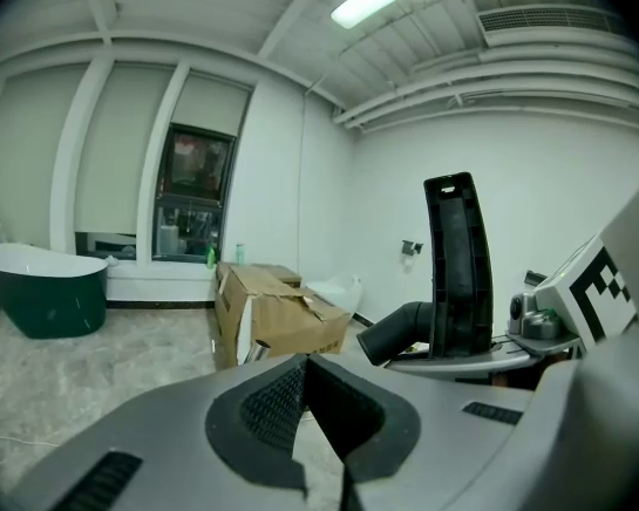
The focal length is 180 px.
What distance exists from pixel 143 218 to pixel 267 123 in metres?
1.546

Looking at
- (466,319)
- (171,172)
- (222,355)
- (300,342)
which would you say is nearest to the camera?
(466,319)

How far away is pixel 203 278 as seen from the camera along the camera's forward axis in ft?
5.128

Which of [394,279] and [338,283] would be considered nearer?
[394,279]

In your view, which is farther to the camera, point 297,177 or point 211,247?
point 297,177

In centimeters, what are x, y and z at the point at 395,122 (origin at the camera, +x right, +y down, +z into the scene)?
(93.3, -160.1, 179.3)

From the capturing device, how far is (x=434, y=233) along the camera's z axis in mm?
149

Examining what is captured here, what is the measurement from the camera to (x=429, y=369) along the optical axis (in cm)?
9.7

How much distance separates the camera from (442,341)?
122 millimetres

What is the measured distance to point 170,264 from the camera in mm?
1486

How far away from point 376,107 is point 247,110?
1469 millimetres

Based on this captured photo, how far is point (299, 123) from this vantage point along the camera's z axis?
180.1cm

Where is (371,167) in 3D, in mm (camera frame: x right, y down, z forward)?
(658, -1117, 2096)

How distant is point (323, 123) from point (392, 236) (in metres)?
1.627

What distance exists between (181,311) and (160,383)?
92.1 cm

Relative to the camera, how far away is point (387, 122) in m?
1.882

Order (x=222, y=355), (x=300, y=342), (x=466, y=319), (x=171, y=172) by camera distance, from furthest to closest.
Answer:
(x=171, y=172) > (x=222, y=355) > (x=300, y=342) > (x=466, y=319)

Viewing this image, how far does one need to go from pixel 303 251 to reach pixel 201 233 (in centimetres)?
118.9

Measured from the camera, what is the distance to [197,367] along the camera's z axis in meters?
0.884

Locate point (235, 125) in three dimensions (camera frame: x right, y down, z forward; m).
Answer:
(-0.879, -1.419, 1.558)

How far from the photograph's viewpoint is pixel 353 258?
2.225 meters

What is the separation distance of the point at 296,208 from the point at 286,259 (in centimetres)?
60.9

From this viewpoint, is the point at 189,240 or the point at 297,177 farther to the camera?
the point at 297,177
